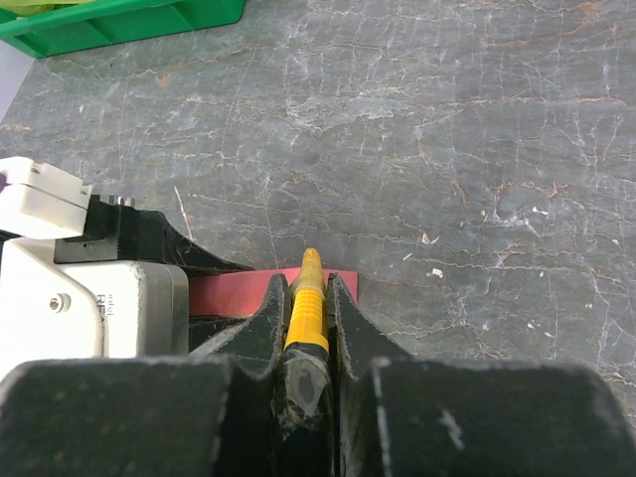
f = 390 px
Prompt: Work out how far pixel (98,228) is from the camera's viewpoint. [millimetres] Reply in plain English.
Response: 103 mm from the camera.

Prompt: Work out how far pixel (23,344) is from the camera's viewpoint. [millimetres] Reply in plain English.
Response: 101 mm from the camera.

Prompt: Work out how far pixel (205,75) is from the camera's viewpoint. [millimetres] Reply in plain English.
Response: 397 mm from the camera.

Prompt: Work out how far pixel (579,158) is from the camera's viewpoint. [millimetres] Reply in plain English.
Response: 250 mm from the camera.

